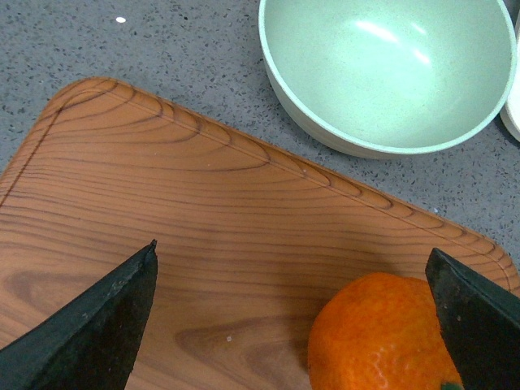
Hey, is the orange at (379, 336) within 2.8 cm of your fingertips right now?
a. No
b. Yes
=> a. No
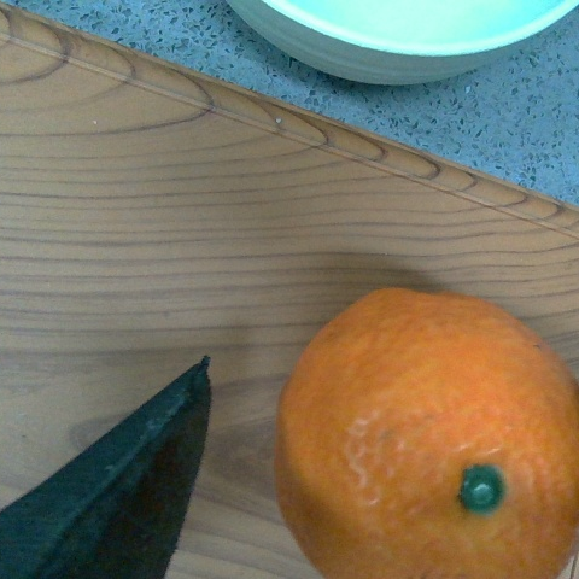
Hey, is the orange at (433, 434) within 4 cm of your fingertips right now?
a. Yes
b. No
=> a. Yes
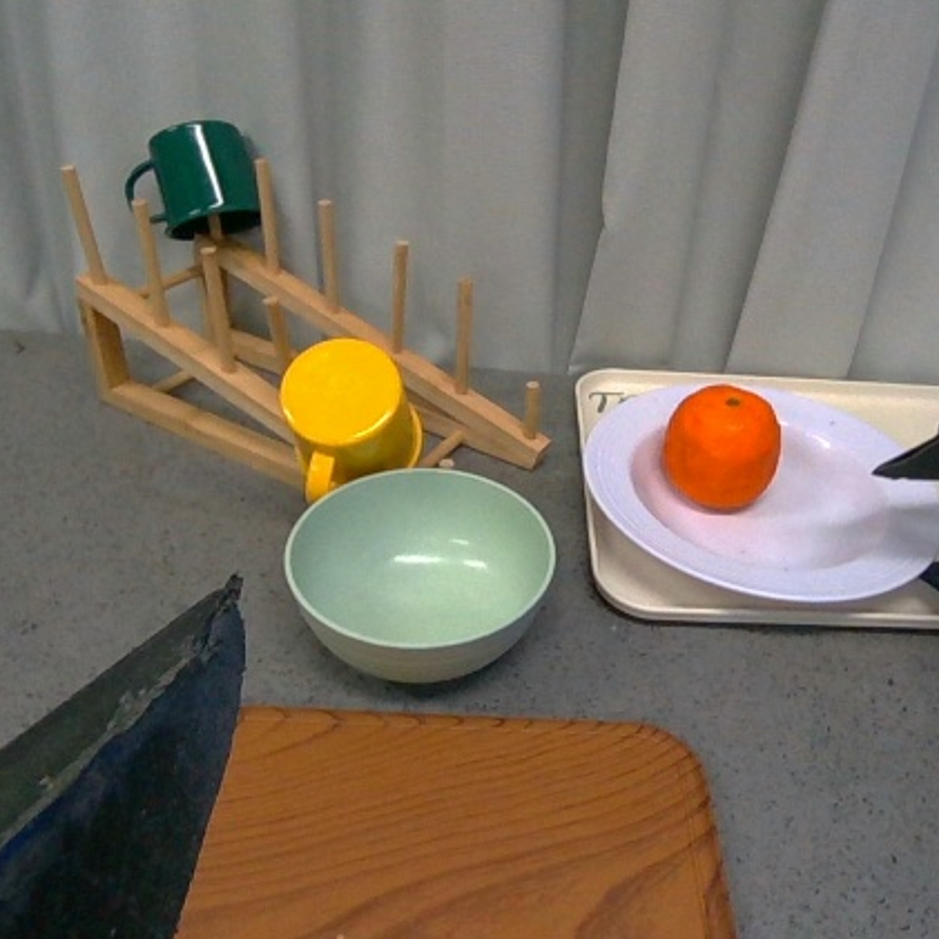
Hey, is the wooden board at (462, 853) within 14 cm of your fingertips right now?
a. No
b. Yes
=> a. No
